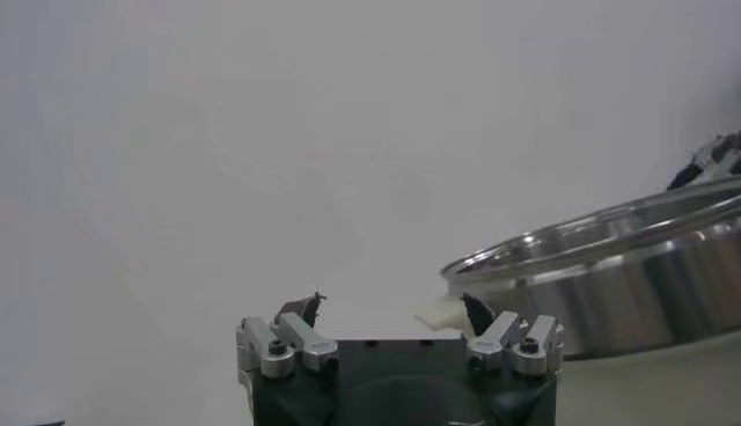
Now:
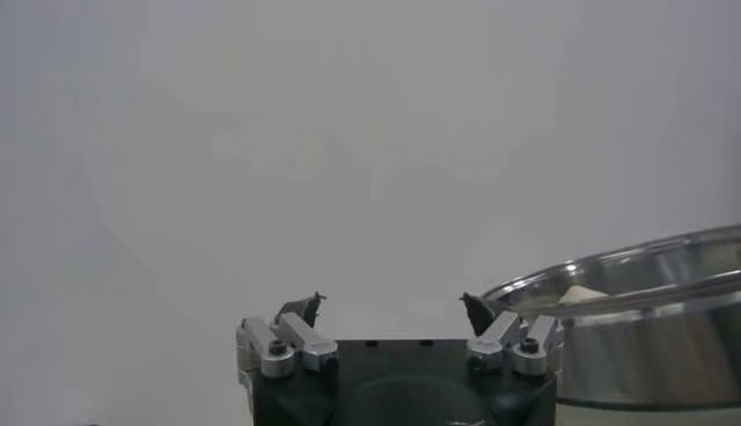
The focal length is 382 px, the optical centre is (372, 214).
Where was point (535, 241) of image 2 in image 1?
[498, 218]
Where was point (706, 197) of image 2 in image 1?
[655, 171]
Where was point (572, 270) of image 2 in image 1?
[530, 241]
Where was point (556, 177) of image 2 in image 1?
[517, 156]
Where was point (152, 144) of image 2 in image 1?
[105, 131]
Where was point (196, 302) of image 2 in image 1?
[161, 293]
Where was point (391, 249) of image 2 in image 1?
[359, 231]
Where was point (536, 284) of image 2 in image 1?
[497, 256]
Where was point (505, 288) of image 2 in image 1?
[466, 261]
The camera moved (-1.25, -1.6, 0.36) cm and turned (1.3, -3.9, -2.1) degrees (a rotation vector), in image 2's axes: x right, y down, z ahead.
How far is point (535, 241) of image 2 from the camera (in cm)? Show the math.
Same point in image 1: (498, 218)
Lens distortion: small
With the camera's turn undone = (498, 218) rotated by (-1.3, 3.9, 2.1) degrees = (527, 232)
Disparity in y = 232 − 241 = -9 px, too small to triangulate
Depth ≈ 71.0 cm
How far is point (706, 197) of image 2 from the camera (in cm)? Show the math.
Same point in image 1: (655, 171)
Lens distortion: small
With the camera's turn undone = (655, 171) rotated by (-1.3, 3.9, 2.1) degrees = (698, 189)
Disparity in x = 698 − 706 = -8 px, too small to triangulate
Depth ≈ 74.7 cm
